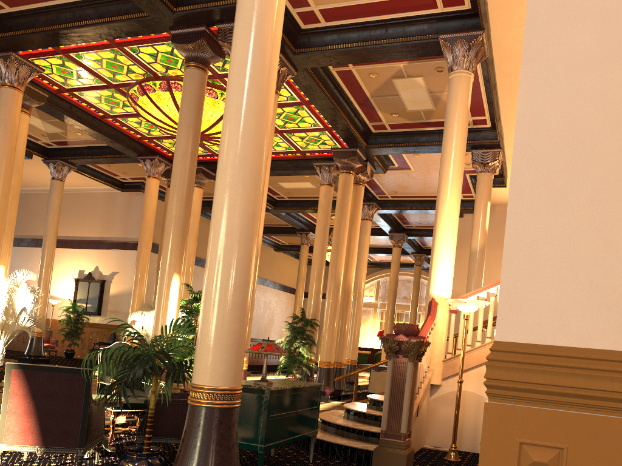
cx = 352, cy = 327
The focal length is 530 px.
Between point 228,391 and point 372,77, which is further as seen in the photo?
point 372,77

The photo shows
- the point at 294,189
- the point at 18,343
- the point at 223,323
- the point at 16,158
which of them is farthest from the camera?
the point at 18,343

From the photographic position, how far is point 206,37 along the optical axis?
7.99m

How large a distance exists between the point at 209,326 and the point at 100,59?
8.77 meters

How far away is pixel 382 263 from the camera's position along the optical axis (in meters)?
29.1

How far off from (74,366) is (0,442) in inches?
488

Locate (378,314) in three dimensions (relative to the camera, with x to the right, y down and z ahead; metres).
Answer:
(1.42, -0.73, 29.64)

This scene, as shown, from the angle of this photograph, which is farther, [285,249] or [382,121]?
[285,249]

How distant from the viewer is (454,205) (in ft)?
24.7

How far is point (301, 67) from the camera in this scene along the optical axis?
8.87 meters

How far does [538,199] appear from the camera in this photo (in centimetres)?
174

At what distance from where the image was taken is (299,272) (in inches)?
857

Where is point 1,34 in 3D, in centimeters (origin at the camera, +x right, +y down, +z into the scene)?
(-594, -490, 883)

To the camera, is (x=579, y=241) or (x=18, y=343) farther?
(x=18, y=343)

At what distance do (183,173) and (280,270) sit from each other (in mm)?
20063

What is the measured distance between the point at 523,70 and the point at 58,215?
1662cm

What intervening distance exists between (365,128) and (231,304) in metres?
9.15

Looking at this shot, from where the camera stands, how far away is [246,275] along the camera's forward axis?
3.75 m

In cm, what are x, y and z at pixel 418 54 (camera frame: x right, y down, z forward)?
(97, -422, 817)

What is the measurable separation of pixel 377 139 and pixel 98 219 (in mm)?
12260

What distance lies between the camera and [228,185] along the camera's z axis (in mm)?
3704

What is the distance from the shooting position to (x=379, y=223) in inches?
757

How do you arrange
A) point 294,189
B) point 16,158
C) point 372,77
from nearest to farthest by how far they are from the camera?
point 372,77, point 16,158, point 294,189
